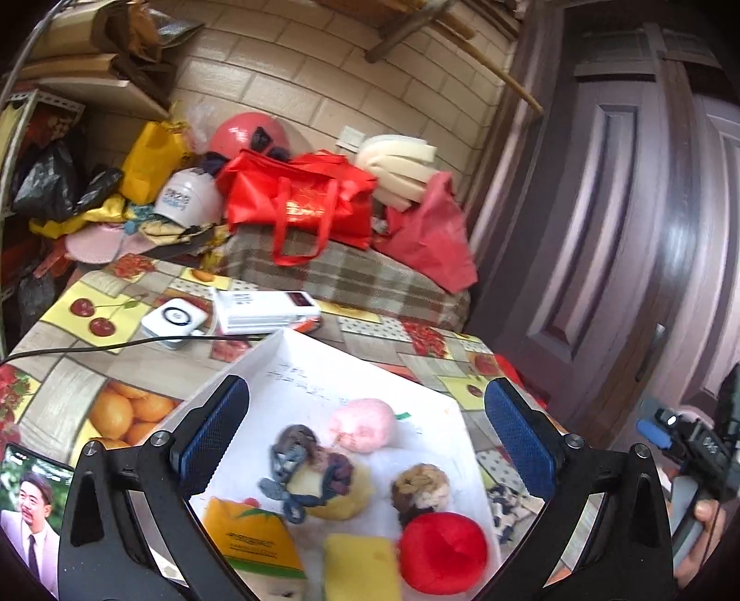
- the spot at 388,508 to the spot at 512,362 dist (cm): 87.4
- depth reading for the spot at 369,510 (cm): 18.4
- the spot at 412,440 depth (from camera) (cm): 29.8
